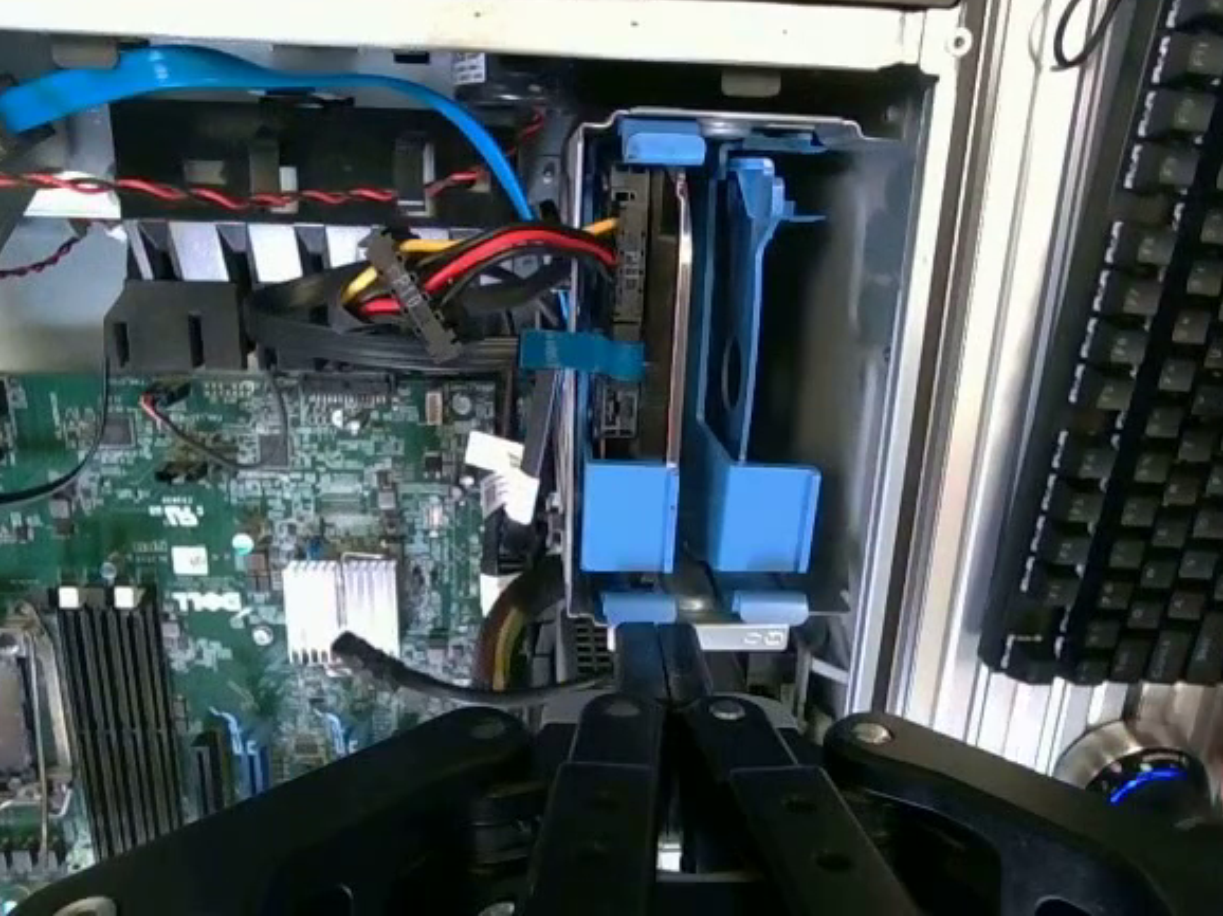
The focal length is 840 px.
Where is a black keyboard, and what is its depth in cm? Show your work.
Location: (1133, 572)
Edges: (1126, 41), (1126, 682)
Size in pixels = 682 − 41 = 641 px
Actual size ≈ 27.0 cm
Distance = focal length × actual size / size in pixels = 840 × 27.0 / 641 = 35.4 cm
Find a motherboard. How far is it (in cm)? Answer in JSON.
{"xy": [125, 631], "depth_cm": 33.2}
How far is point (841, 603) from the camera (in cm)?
20.3
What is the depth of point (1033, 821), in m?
0.09
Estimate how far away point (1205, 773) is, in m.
0.39
